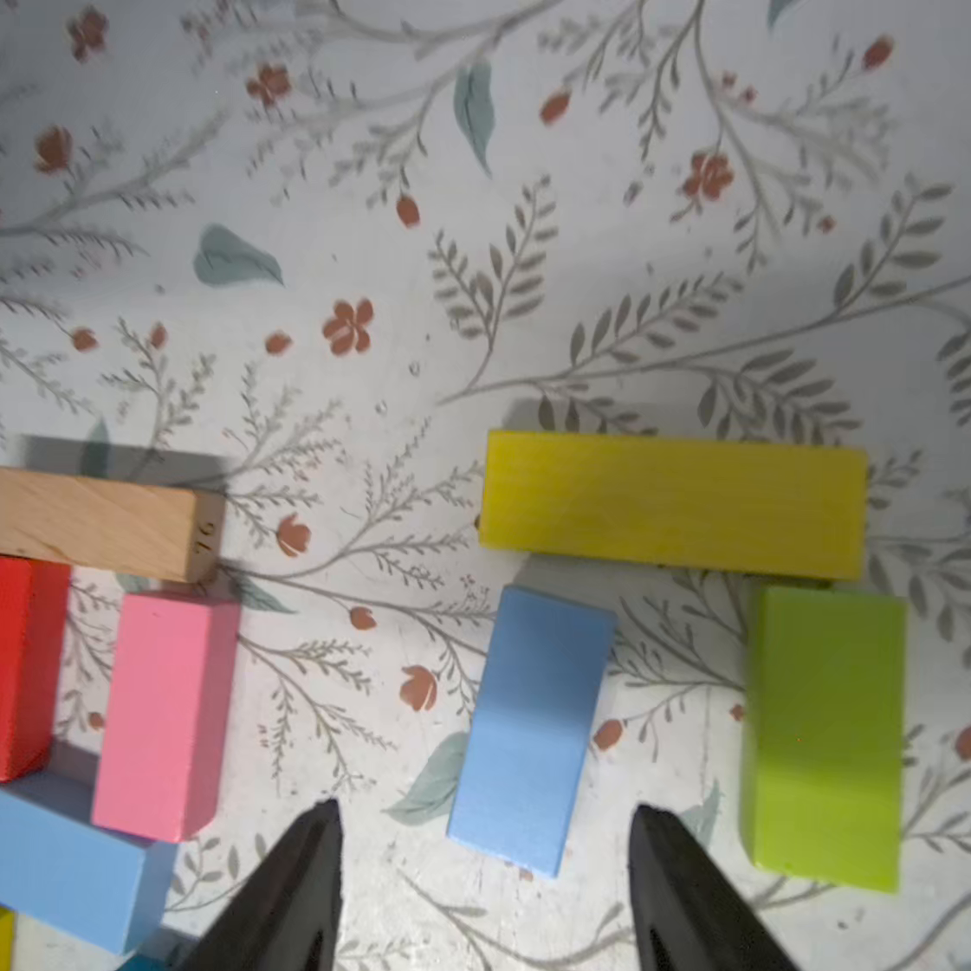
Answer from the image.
Query: When passing the green block near (825, 738) over to the yellow block near (673, 502), does the object travel rightward in the photo?
a. no
b. yes
Result: a.
Query: From which side of the photo should a sideways-moving cover start so that the light blue block near (534, 729) stays visible longer than the green block near (825, 738), right or left?
a. right
b. left
Result: a.
Query: Would you be wrong to say the yellow block near (673, 502) is in neither the centre nor the left of the picture?
a. yes
b. no
Result: b.
Query: Taking image rows numbered from the bottom, is the row of the light blue block near (534, 729) minus the row of the yellow block near (673, 502) negative or positive?
a. positive
b. negative
Result: b.
